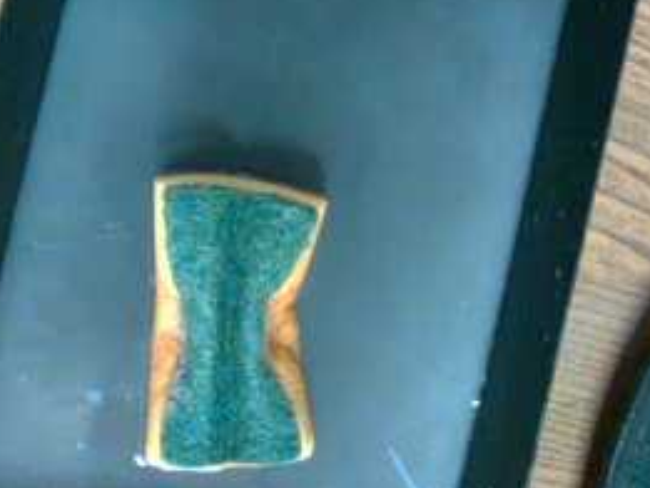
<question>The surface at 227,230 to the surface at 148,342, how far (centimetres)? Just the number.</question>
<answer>5.5</answer>
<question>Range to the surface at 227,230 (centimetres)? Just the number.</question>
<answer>25.3</answer>
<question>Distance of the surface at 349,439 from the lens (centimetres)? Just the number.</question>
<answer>29.3</answer>
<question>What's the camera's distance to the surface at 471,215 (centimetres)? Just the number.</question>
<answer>29.9</answer>
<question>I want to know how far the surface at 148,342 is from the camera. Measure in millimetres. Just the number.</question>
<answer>280</answer>
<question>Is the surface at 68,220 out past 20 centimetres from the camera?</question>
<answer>Yes.</answer>
